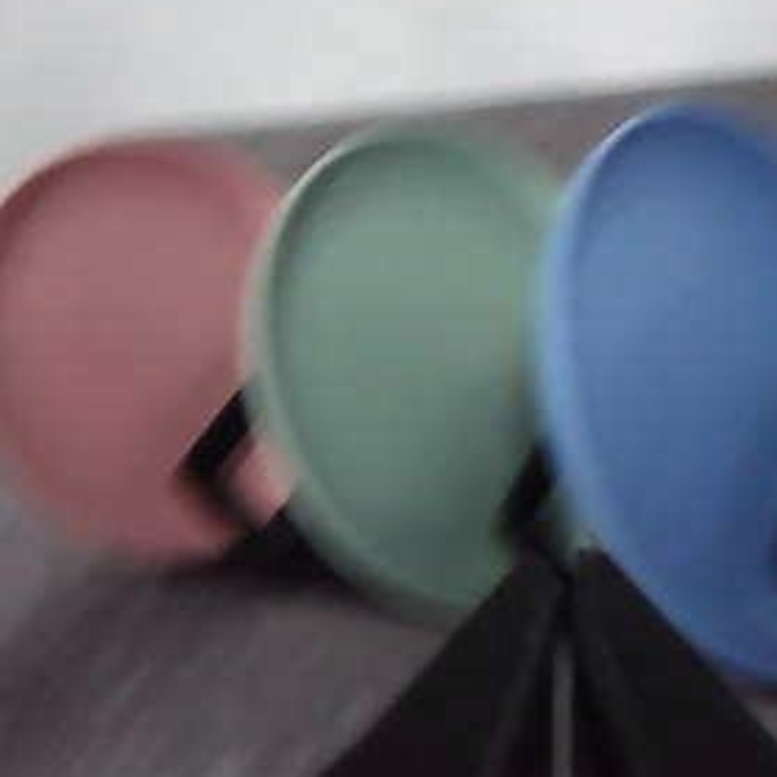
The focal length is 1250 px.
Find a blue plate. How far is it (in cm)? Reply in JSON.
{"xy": [711, 310], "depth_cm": 45.6}
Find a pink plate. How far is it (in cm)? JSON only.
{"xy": [98, 291], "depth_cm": 58.0}
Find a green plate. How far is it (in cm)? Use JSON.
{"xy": [396, 271], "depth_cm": 49.7}
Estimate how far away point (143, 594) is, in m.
0.61
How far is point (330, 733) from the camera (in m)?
0.51
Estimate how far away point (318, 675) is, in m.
0.54
